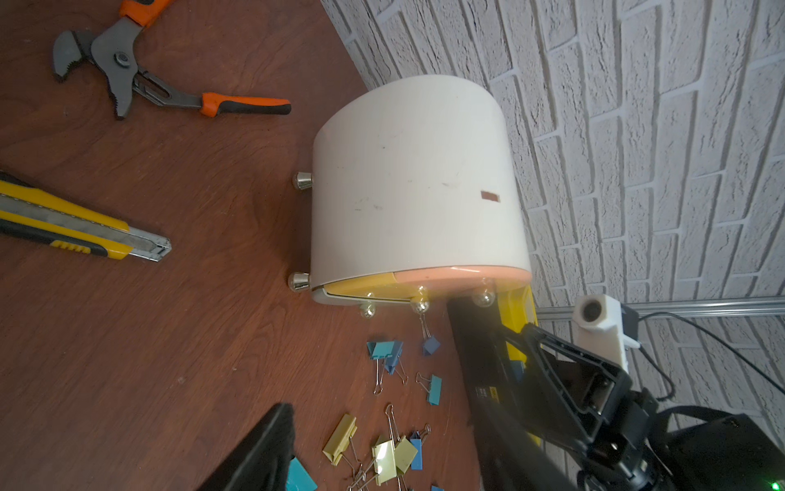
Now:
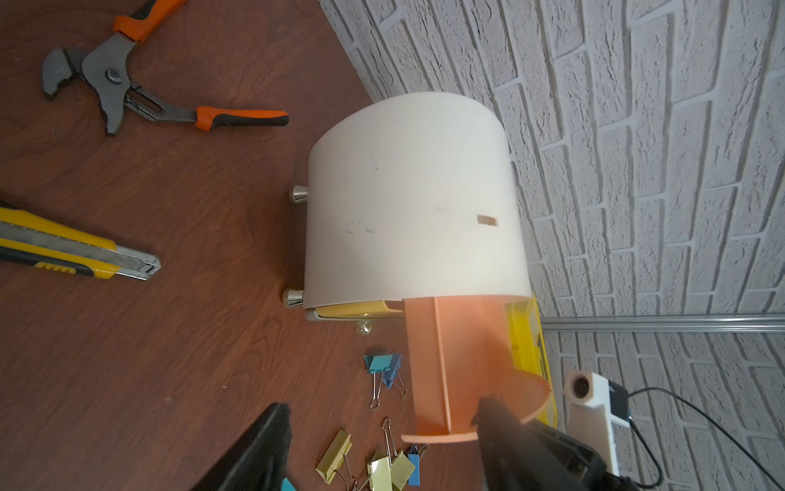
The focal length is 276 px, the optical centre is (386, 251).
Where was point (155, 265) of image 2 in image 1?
[166, 247]
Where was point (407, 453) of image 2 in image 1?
[410, 438]
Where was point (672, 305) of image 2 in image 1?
[661, 292]
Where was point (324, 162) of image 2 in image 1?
[329, 147]
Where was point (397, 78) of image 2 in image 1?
[394, 70]
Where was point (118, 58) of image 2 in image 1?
[126, 42]
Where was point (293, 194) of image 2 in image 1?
[297, 180]
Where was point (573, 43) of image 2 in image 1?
[566, 35]
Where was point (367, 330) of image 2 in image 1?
[370, 314]
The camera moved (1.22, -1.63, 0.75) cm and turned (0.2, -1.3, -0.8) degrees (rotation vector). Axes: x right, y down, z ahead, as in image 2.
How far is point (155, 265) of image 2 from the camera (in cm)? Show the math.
In image 1: (166, 247)
Lens distortion: small
With the camera's turn undone = (166, 247) rotated by (-0.2, 1.3, 0.8) degrees = (176, 245)
Shift in x = 176 − 155 = 21 px
Pixels from centre = 176 − 386 = -210 px
Depth = (focal length × move right − pixels from centre × move ahead) ÷ shift = (276 × 1.22 − (-210) × 0.75) ÷ 21 = (336.72 − (-157.5)) ÷ 21 = 494.22 ÷ 21 = 23.5 cm
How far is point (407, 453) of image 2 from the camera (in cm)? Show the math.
In image 1: (410, 438)
Lens distortion: small, but non-square pixels can throw off triangulation
Depth ≈ 48.0 cm
